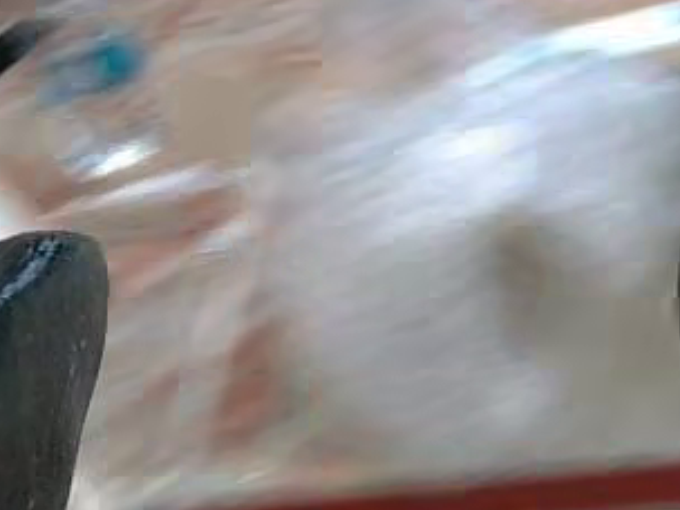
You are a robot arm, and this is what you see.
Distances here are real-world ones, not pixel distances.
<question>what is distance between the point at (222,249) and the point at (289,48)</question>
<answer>11.4 in</answer>
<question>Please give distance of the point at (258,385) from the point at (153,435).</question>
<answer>1.3 in</answer>
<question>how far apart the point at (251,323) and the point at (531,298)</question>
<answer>3.6 in</answer>
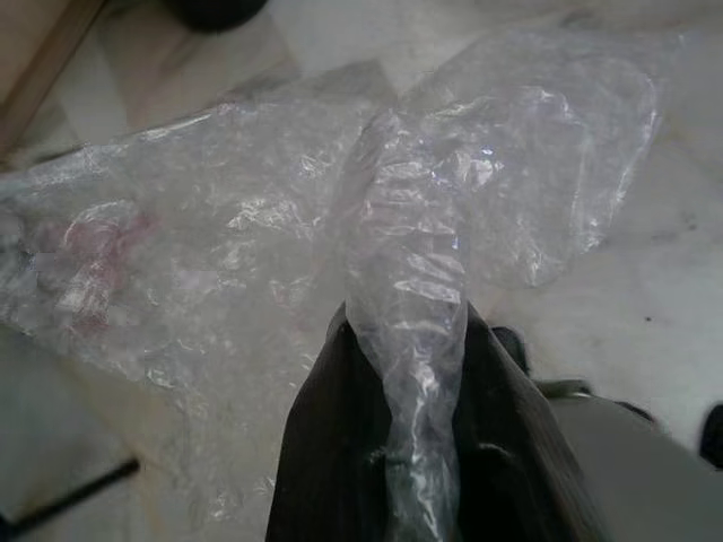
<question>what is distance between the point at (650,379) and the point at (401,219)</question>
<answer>25.0 in</answer>
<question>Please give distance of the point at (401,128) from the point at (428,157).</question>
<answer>0.5 in</answer>
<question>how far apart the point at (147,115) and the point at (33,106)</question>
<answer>9.3 in</answer>
